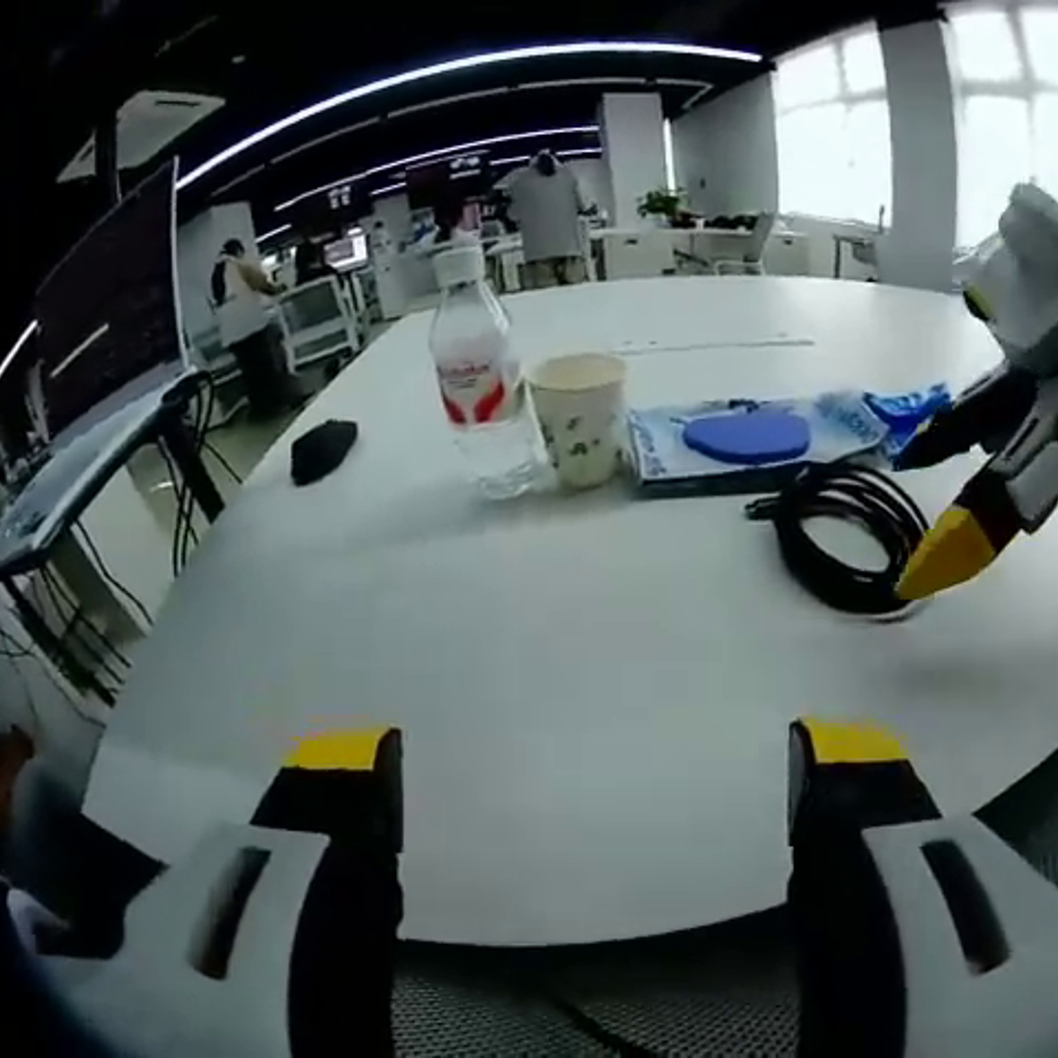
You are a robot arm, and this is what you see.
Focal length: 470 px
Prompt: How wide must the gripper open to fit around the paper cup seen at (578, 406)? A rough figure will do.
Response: 6 centimetres.

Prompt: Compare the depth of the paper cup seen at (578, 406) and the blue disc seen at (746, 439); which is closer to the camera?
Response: The paper cup.

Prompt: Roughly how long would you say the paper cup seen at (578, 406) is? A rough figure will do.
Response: 9 centimetres.

